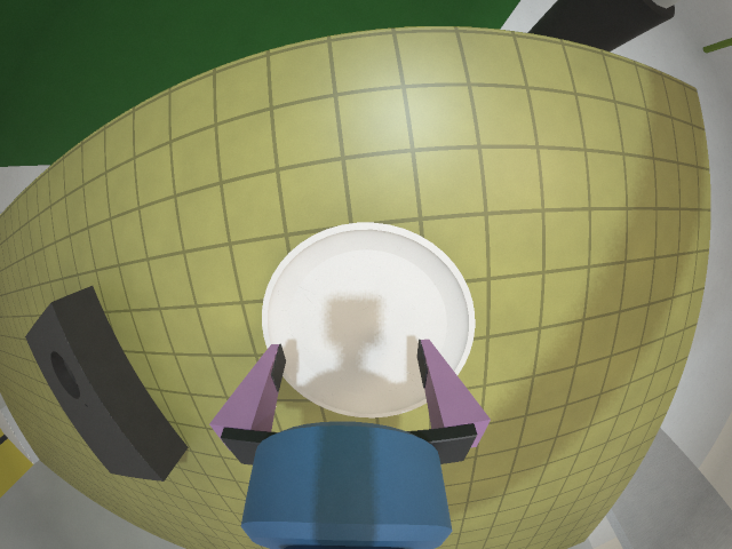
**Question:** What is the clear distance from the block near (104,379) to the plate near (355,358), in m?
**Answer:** roughly 0.169 metres

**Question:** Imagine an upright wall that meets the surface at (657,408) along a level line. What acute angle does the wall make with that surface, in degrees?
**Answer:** roughly 90 degrees

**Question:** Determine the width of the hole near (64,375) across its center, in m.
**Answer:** roughly 0.053 metres

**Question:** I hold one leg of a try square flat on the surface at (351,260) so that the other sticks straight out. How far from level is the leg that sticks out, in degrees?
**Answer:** roughly 90 degrees

